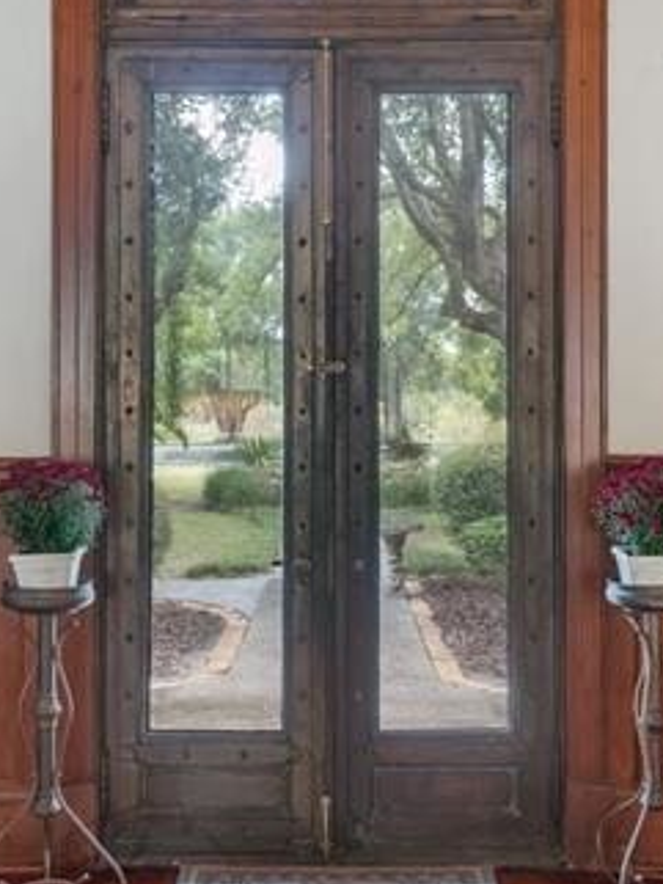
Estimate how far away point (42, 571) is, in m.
2.91
